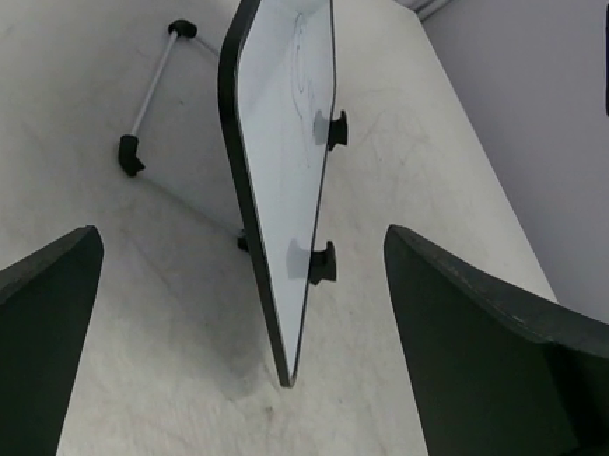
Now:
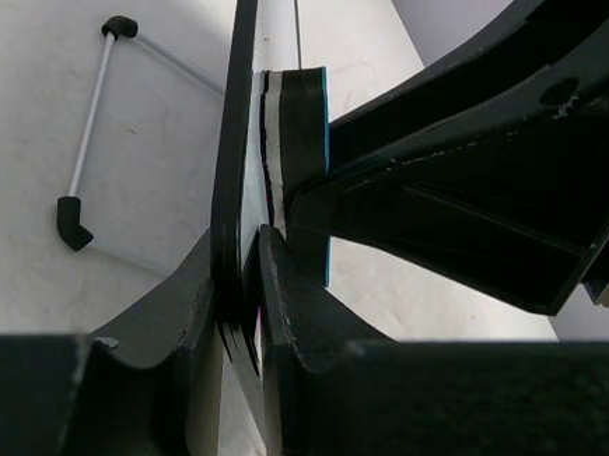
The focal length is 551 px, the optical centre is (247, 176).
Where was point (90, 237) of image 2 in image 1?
[142, 167]
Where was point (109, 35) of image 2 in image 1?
[174, 32]
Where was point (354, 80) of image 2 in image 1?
[387, 101]
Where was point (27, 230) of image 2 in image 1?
[93, 152]
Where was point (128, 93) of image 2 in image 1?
[181, 74]
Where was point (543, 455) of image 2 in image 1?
on the gripper
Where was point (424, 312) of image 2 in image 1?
hidden
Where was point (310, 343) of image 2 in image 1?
on the gripper
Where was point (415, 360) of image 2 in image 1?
on the gripper
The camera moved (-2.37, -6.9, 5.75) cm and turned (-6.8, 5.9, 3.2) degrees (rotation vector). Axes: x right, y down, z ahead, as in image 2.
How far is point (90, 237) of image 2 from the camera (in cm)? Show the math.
Match in image 1: (142, 167)
Lens distortion: small
Without the rotation = (142, 167) rotated by (6.8, -5.9, -3.2) degrees = (78, 108)
Parallax in y = 108 − 237 = -129 px
Pixels from centre = 108 − 176 = -68 px
Depth = (focal length × move down − pixels from centre × move ahead) / parallax = (551 × (-6.9) − (-68) × 5.75) / (-129) = (-3801.9 − (-391)) / (-129) = -3410.9 / (-129) = 26.4 cm
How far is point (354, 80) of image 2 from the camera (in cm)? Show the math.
Match in image 1: (387, 101)
Lens distortion: small
Without the rotation = (387, 101) rotated by (6.8, -5.9, -3.2) degrees = (324, 29)
Parallax in y = 29 − 80 = -51 px
Pixels from centre = 29 − 176 = -147 px
Depth = (focal length × move down − pixels from centre × move ahead) / parallax = (551 × (-6.9) − (-147) × 5.75) / (-51) = (-3801.9 − (-845.25)) / (-51) = -2956.65 / (-51) = 58.0 cm
